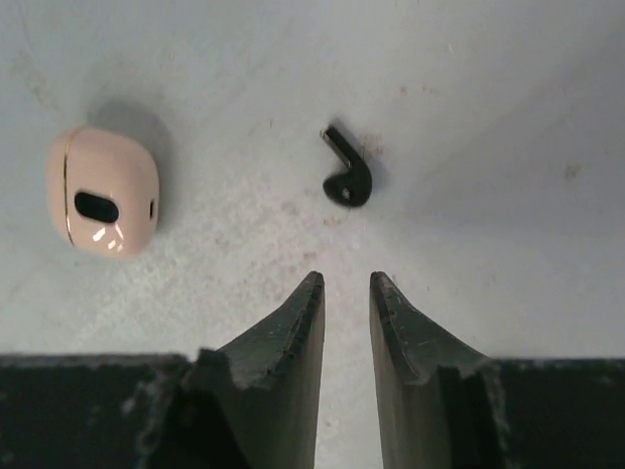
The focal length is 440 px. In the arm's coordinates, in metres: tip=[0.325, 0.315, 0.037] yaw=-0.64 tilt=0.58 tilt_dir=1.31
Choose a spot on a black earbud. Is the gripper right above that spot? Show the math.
Black earbud: at (348, 187)
Where the gripper would land: (363, 247)
Gap right in the image ≈ -0.003 m
Gap up in the image ≈ 0.028 m
Image right, in the arm's axes = (cos(yaw), sin(yaw)) = (cos(-0.64), sin(-0.64)) = (0.802, -0.597)
Image up, in the arm's axes = (-sin(yaw), cos(yaw)) = (0.597, 0.802)
Move = gap right × image right + gap up × image up = -0.003 × (0.802, -0.597) + 0.028 × (0.597, 0.802) = (0.014, 0.024) m
New position = tip + move = (0.325, 0.315) + (0.014, 0.024) = (0.339, 0.339) m
Distance to move = √(0.014² + 0.024²) = 0.028 m
Lined up (within 0.02 m)? 0.028 ≥ 0.02, so no
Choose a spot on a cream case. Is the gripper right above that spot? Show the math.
Cream case: at (102, 166)
Where the gripper would land: (363, 247)
Gap right in the image ≈ -0.094 m
Gap up in the image ≈ 0.035 m
Image right, in the arm's axes = (cos(yaw), sin(yaw)) = (cos(-0.64), sin(-0.64)) = (0.802, -0.597)
Image up, in the arm's axes = (-sin(yaw), cos(yaw)) = (0.597, 0.802)
Move = gap right × image right + gap up × image up = -0.094 × (0.802, -0.597) + 0.035 × (0.597, 0.802) = (-0.054, 0.084) m
New position = tip + move = (0.325, 0.315) + (-0.054, 0.084) = (0.271, 0.399) m
Distance to move = √((-0.054)² + 0.084²) = 0.100 m
Lined up (within 0.02 m)? 0.100 ≥ 0.02, so no
